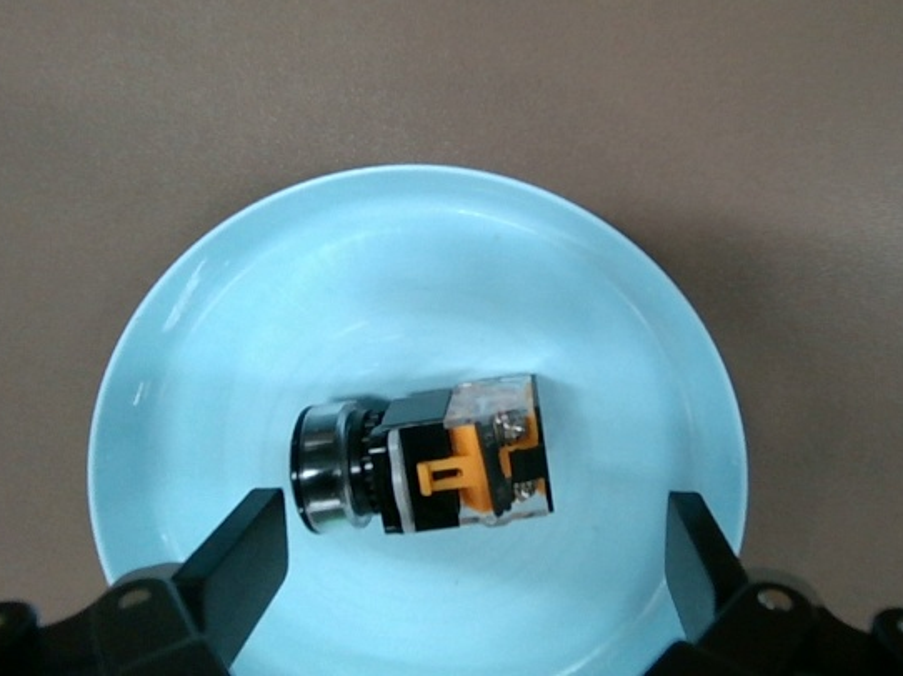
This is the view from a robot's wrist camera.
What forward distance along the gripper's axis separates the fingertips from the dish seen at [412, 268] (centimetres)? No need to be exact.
3
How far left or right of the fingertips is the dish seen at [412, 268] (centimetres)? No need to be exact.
2 left
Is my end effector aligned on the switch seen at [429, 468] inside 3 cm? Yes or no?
yes
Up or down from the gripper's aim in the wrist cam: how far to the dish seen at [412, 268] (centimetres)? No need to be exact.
6 up
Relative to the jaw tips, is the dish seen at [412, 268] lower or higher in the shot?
higher
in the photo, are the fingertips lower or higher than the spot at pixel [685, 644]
higher
